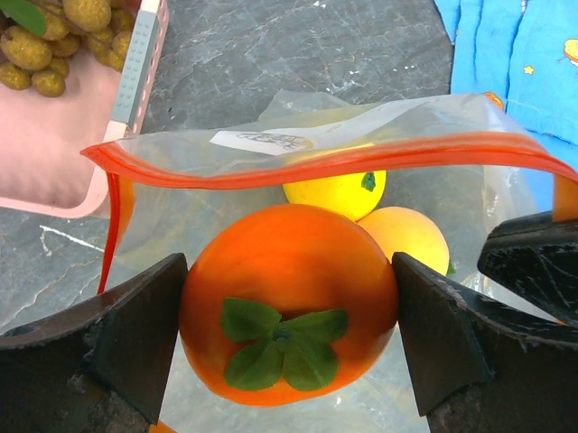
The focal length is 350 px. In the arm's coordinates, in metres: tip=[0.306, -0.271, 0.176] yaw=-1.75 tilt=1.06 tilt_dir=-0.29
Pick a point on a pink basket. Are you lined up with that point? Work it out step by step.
Pink basket: at (47, 178)
Going straight down, the gripper lands at: (288, 261)
Gap right in the image ≈ -0.168 m
Gap up in the image ≈ 0.072 m
Image right, in the arm's axes = (cos(yaw), sin(yaw)) = (cos(-1.75), sin(-1.75)) = (-0.178, -0.984)
Image up, in the arm's axes = (-sin(yaw), cos(yaw)) = (0.984, -0.178)
Move = gap right × image right + gap up × image up = -0.168 × (-0.178, -0.984) + 0.072 × (0.984, -0.178) = (0.101, 0.152) m
Target = tip + move = (0.306, -0.271) + (0.101, 0.152) = (0.407, -0.119) m
Distance to move = √(0.101² + 0.152²) = 0.182 m
Lined up (within 0.02 m)? 0.182 ≥ 0.02, so no
